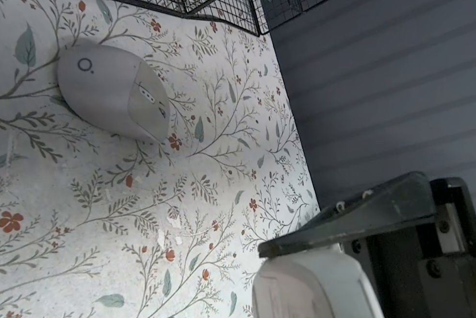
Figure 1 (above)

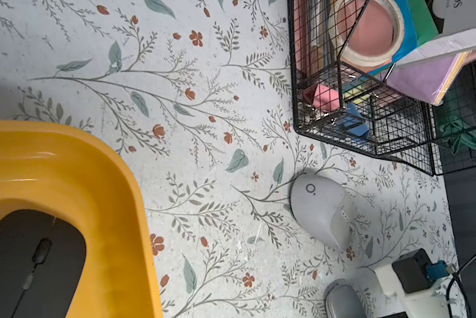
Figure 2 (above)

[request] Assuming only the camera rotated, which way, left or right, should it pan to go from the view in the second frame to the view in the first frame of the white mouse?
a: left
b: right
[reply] b
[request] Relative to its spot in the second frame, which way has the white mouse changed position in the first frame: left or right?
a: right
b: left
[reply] b
